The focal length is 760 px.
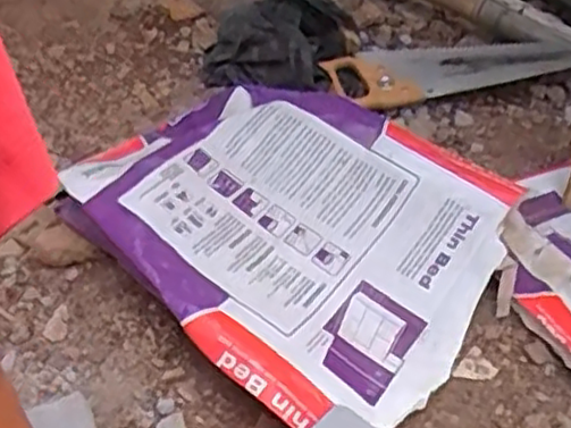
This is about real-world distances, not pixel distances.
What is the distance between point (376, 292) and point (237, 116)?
0.33m

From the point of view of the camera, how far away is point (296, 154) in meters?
1.01

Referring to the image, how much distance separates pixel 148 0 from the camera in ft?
4.38

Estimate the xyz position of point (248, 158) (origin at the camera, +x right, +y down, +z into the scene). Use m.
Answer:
(-0.050, -0.074, 1.013)

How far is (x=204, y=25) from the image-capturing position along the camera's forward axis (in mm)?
1273

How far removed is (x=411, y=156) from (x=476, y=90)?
217 mm

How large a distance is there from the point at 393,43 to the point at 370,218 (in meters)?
0.42

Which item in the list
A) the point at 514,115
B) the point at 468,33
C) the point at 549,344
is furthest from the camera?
the point at 468,33

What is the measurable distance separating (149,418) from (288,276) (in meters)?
0.22

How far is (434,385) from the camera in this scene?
2.717 feet

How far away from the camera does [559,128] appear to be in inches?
43.28

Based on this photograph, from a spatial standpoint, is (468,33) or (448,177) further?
(468,33)

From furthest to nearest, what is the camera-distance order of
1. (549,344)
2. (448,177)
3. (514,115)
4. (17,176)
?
(514,115) > (448,177) > (549,344) > (17,176)

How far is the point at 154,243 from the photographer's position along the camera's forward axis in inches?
35.21

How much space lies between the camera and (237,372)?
80.7 cm

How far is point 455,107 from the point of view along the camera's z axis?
1132 mm

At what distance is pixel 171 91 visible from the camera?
1.19 metres

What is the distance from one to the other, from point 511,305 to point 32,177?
72.7 cm

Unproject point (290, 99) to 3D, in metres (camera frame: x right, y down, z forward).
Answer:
(0.007, -0.165, 1.085)

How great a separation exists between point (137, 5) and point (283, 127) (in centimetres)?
47.4

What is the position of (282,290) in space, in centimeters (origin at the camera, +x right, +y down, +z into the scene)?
(-0.4, 8.8, 88.9)
